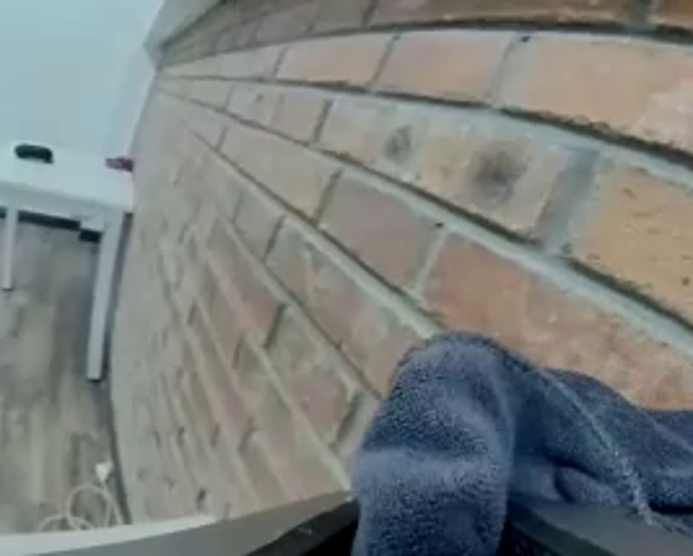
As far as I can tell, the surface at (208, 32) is 1.00 m from the camera.
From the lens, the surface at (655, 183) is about 0.12 m away.
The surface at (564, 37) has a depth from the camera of 0.16 m.
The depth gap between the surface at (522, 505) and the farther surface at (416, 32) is 0.18 m.
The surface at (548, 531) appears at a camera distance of 0.07 m.
